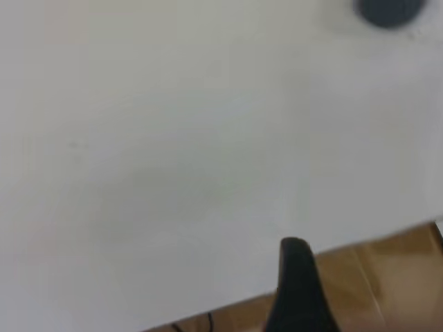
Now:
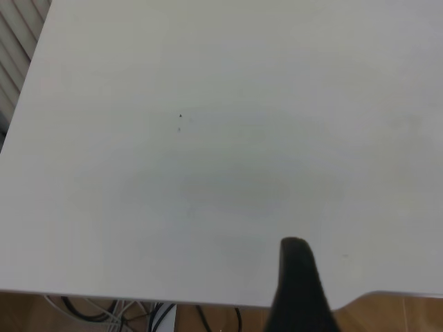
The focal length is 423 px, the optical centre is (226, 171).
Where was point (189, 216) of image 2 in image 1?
[111, 247]
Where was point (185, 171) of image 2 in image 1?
[92, 202]
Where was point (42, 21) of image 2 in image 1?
out of view
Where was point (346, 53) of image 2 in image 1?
[215, 34]
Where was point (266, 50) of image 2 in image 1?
[137, 52]
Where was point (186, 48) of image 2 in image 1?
[51, 72]
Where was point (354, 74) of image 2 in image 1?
[229, 53]
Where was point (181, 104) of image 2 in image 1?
[65, 133]
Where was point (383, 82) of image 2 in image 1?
[258, 53]
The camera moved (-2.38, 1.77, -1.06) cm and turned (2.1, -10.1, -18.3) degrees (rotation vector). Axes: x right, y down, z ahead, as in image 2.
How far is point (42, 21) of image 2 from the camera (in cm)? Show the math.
In image 1: out of view, so can't triangulate
Depth by eye ≈ 69.6 cm
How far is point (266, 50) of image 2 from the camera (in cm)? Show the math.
In image 1: (137, 52)
Lens distortion: small
With the camera's turn undone = (137, 52) rotated by (-2.1, 10.1, 18.3) degrees = (250, 60)
Shift in x = 250 - 266 = -16 px
Pixels from centre = 250 - 226 = 24 px
Depth = (focal length × move right - pixels from centre × move ahead) / shift = (423 × (-2.38) - 24 × (-1.06)) / (-16) = (-1006.74 - (-25.44)) / (-16) = -981.3 / (-16) = 61.3 cm
